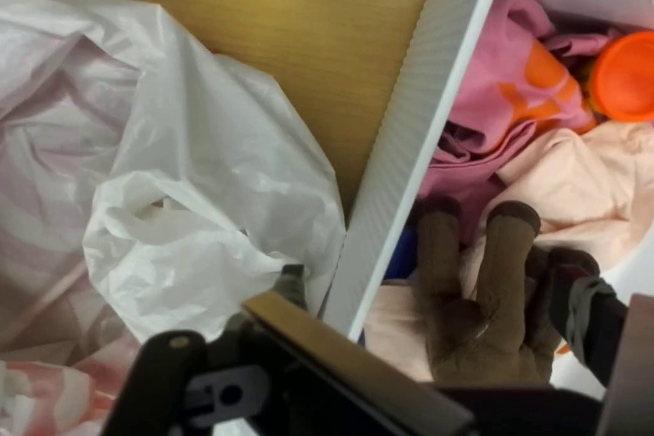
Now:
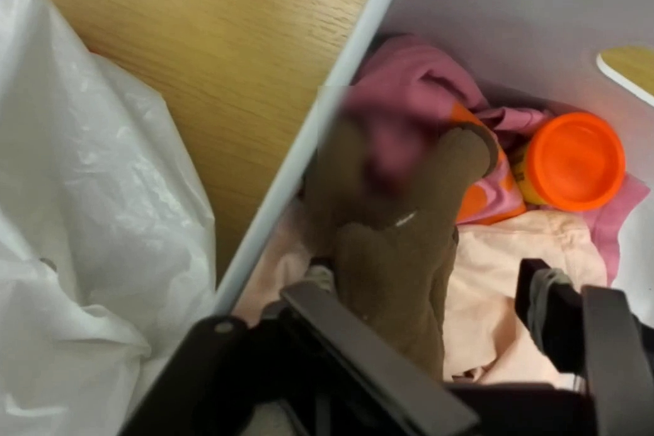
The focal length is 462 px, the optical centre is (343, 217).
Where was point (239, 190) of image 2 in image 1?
[344, 140]
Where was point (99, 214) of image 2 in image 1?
[258, 186]
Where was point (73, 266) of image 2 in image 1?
[252, 226]
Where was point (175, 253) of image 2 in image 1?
[313, 203]
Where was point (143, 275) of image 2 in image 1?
[295, 223]
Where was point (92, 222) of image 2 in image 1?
[255, 193]
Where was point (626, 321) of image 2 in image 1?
on the gripper
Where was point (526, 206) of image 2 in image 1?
[593, 118]
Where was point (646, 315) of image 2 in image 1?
out of view
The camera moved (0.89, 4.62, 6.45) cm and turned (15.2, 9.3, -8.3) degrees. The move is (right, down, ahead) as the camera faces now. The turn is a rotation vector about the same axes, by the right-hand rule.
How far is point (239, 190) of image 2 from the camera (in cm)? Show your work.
Same point in image 1: (344, 140)
Lens distortion: small
Without the rotation = (344, 140) rotated by (-15.2, -9.3, 8.3) degrees = (271, 259)
Parallax in y = 259 − 190 = 69 px
Pixels from centre = 259 − 217 = 42 px
Depth = (focal length × move down − pixels from centre × move ahead) ÷ parallax = (462 × 4.62 − 42 × 6.45) ÷ 69 = (2134.44 − 270.9) ÷ 69 = 1863.54 ÷ 69 = 27.0 cm
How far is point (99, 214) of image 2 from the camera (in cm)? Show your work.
Same point in image 1: (258, 186)
Lens distortion: small
Without the rotation = (258, 186) rotated by (-15.2, -9.3, 8.3) degrees = (172, 292)
Parallax in y = 292 − 214 = 78 px
Pixels from centre = 292 − 217 = 75 px
Depth = (focal length × move down − pixels from centre × move ahead) ÷ parallax = (462 × 4.62 − 75 × 6.45) ÷ 78 = (2134.44 − 483.75) ÷ 78 = 1650.69 ÷ 78 = 21.2 cm
